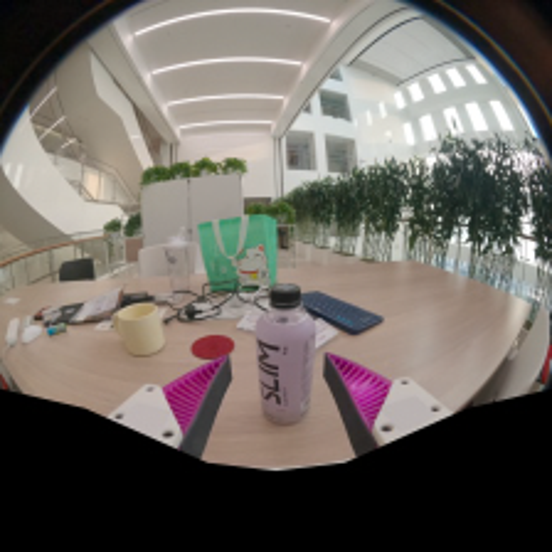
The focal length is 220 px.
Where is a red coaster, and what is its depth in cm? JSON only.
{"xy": [210, 348], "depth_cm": 40.0}
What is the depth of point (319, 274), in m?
1.007
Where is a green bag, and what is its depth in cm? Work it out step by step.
Position in the image: (240, 250)
Endpoints: (236, 219), (243, 285)
Size in the image = sqrt((243 - 236)^2 + (285 - 219)^2) = 66 px
Physical size: about 23.0 cm
Depth = focal length * physical size / size in the image = 220 * 23.0 / 66 = 76.7 cm
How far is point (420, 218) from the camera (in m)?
2.191
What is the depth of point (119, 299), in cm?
56.8
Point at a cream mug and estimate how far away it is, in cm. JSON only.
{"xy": [141, 326], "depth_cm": 34.3}
